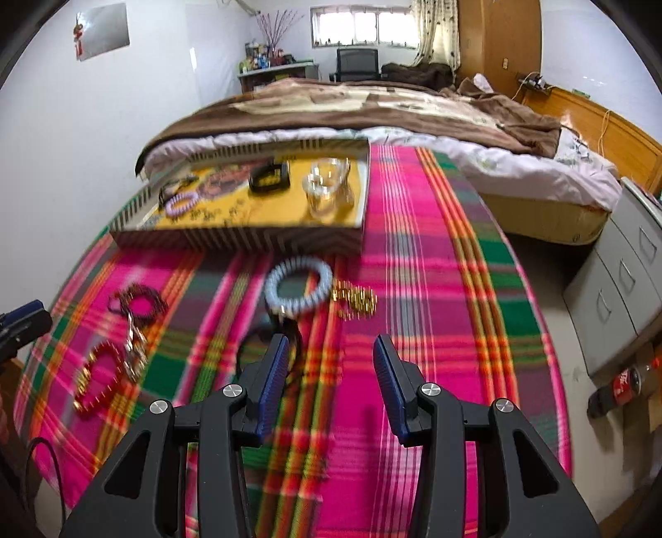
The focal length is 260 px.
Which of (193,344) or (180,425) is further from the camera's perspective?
(193,344)

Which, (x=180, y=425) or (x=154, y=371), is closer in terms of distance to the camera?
(x=180, y=425)

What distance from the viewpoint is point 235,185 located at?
0.321 meters

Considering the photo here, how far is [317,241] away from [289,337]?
0.270 feet

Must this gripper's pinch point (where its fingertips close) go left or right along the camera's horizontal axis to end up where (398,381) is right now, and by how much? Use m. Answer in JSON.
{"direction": "right", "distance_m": 0.023}

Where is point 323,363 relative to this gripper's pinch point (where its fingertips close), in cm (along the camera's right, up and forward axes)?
(-0.5, -1.8, 2.7)

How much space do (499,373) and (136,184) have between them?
1.810m

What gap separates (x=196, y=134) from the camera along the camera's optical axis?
67.6 centimetres

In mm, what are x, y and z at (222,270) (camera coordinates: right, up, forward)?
(-98, 7, 219)

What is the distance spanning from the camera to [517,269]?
7.75 inches

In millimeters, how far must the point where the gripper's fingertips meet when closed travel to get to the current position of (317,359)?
34

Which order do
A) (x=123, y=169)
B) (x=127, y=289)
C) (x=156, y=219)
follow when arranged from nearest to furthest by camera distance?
(x=127, y=289), (x=156, y=219), (x=123, y=169)

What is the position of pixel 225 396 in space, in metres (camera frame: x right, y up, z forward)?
(-0.034, -0.039, 0.073)

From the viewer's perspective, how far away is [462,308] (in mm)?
176

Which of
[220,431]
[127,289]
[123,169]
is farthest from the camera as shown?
[123,169]

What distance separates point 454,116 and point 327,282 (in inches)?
43.57

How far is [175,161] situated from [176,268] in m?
0.705

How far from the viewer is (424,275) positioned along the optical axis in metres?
0.200

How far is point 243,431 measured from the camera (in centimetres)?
6.3

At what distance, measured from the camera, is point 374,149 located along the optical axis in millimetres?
393

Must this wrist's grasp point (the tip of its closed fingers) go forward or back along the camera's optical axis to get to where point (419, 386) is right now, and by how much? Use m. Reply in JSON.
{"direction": "back", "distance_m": 0.050}

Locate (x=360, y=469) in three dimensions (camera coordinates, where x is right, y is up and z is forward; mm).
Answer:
(17, -104, 110)

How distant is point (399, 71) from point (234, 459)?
266.0cm

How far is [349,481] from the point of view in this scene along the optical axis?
105 mm

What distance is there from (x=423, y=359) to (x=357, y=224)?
0.358 feet

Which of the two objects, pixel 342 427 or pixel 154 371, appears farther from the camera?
pixel 154 371

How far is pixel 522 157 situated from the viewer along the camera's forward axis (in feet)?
1.817
